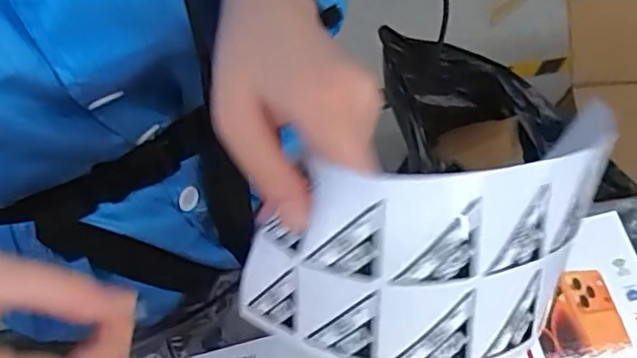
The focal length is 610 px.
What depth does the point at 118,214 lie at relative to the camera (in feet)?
1.532

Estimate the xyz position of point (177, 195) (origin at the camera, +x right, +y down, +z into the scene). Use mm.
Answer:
(-113, 13, 487)

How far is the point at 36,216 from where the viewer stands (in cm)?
42.5

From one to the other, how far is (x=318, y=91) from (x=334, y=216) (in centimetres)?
4.9

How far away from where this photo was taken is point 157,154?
1.446 ft

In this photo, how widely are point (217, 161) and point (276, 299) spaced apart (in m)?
0.248

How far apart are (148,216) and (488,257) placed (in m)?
0.317

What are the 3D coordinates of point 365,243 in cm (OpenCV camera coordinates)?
(1.8, 2.4, 23.0)

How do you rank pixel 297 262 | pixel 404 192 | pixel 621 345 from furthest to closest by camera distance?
pixel 621 345 > pixel 297 262 > pixel 404 192

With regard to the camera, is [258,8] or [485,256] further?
[258,8]

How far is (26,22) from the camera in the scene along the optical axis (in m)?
0.266

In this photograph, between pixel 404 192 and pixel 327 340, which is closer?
pixel 404 192

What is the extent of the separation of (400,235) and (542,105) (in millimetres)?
950

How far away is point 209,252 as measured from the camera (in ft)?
1.833

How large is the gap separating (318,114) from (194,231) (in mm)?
311

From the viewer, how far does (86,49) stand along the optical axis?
28.6 centimetres

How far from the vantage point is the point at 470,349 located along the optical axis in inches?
9.60

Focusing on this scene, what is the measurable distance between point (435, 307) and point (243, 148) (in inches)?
4.00

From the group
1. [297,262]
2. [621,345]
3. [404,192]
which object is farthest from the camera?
[621,345]

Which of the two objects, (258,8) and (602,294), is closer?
(258,8)

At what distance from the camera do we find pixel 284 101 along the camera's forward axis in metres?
0.243

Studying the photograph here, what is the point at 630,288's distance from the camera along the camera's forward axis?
0.382m

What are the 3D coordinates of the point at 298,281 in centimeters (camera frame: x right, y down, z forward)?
(-0.8, 4.3, 25.4)
